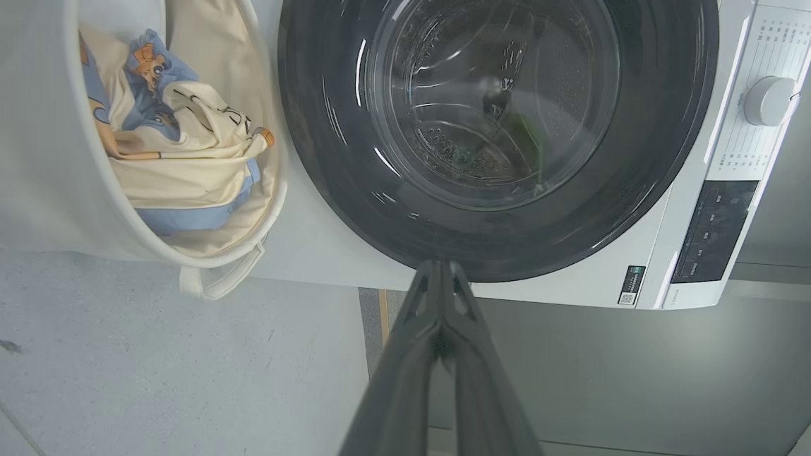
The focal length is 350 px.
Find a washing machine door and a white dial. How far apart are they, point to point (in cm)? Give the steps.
Washing machine door: at (494, 120), depth ≈ 46.8 cm
White dial: at (769, 99), depth ≈ 38.5 cm
Difference in the image plane ≈ 31.4 cm
Depth difference = 46.8 - 38.5 = 8.3 cm
Straight-line distance = √(difference in the image plane² + depth difference²) = √(31.4² + 8.3²) = 32.5 cm
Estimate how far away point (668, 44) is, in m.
0.371
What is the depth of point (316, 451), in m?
1.092
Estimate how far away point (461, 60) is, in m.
0.447
